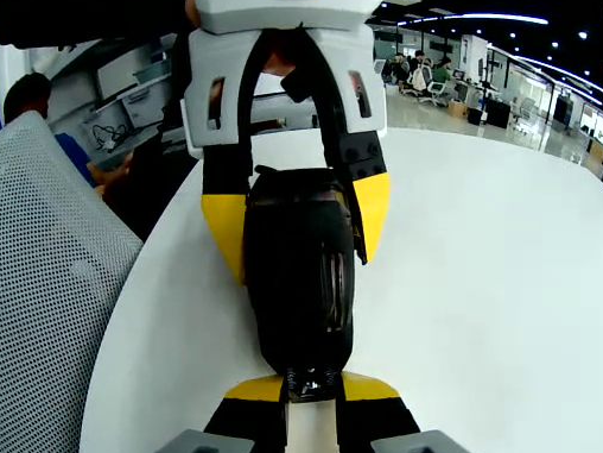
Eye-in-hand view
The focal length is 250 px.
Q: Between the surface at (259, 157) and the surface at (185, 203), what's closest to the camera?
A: the surface at (185, 203)
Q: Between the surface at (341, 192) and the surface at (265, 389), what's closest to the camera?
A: the surface at (265, 389)
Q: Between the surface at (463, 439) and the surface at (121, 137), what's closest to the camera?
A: the surface at (463, 439)
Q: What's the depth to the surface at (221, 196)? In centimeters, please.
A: about 11.0cm
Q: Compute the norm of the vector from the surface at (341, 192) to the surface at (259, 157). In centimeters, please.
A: about 26.9cm
